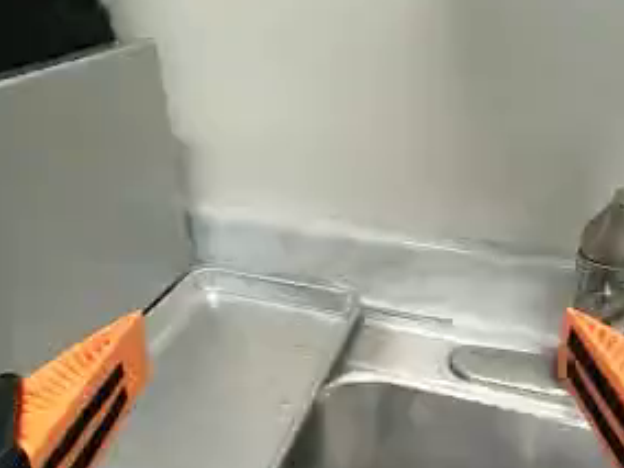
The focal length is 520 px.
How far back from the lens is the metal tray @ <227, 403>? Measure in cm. Approx. 54.7 centimetres
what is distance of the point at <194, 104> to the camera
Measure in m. Approx. 0.663 metres
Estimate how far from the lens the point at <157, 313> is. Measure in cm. Approx. 64.5 centimetres
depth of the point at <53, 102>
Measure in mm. Approx. 458 millimetres
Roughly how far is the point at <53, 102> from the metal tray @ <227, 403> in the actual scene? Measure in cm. Approx. 32.8 centimetres
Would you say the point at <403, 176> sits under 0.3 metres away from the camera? No
